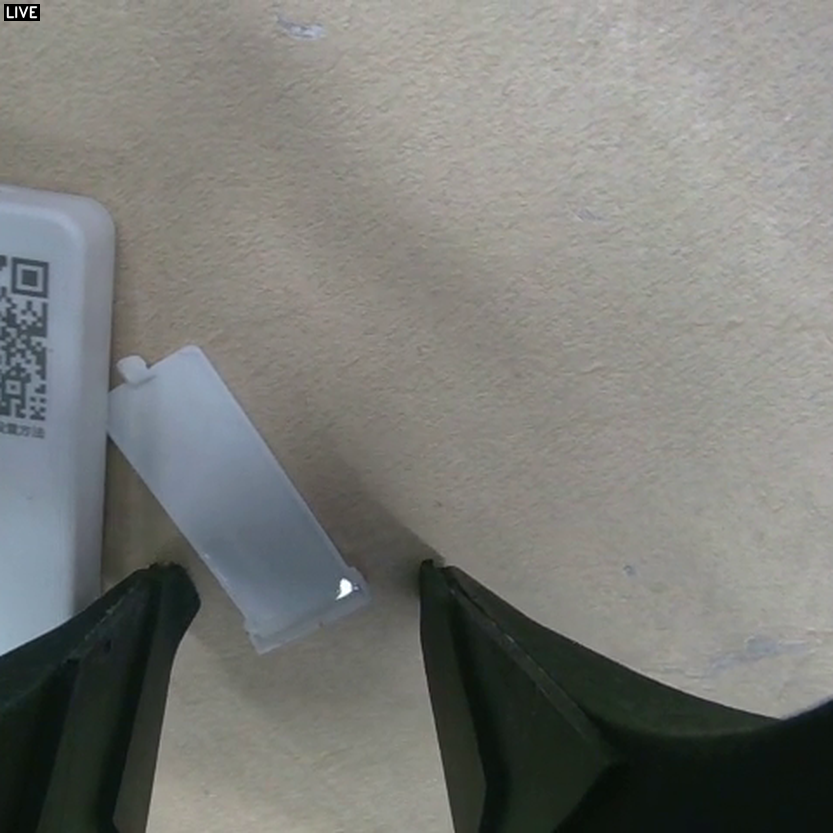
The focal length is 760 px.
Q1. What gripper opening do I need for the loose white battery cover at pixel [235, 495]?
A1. 2.4 centimetres

